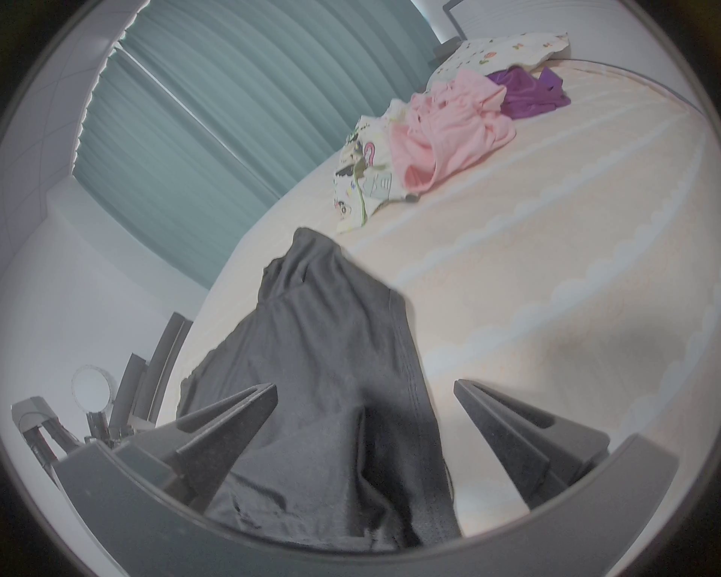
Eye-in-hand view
How far do you reckon the spot at x=312, y=178 is from the spot at x=277, y=192, in mm?
Answer:
About 857 mm
Between the spot at x=297, y=405 and the spot at x=493, y=166, what's the distance, in mm?
Answer:
About 306 mm
Which has the lower depth value, the spot at x=338, y=464 or the spot at x=277, y=192?
Answer:
The spot at x=338, y=464
Which is farther out, the spot at x=520, y=317 or the spot at x=205, y=225?
Answer:
The spot at x=205, y=225
Need depth of the spot at x=493, y=166 from the camera. Measure in mm.
Answer:
About 166 mm
I need to know: is the spot at x=297, y=405 over 90 mm from the camera?
Answer:
Yes
Estimate how far from the lens the spot at x=312, y=178 is. Measure in mm.
Answer:
About 827 mm
Taking depth into account, what's the distance between the spot at x=205, y=225 and the spot at x=338, y=464, in mm?
Answer:
About 2307 mm
